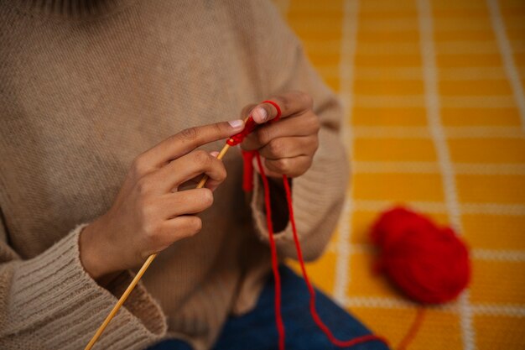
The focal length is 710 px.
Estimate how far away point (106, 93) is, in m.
0.501
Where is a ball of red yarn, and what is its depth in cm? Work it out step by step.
Location: (421, 256)
Endpoints: (378, 219), (460, 291)
Size in pixels = √((460 - 378)² + (291 - 219)²) = 109 px
Physical size ≈ 11.0 cm
Depth = focal length · physical size / size in pixels = 710 · 11.0 / 109 = 71.7 cm
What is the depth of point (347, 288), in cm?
76.4
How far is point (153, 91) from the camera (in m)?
0.517
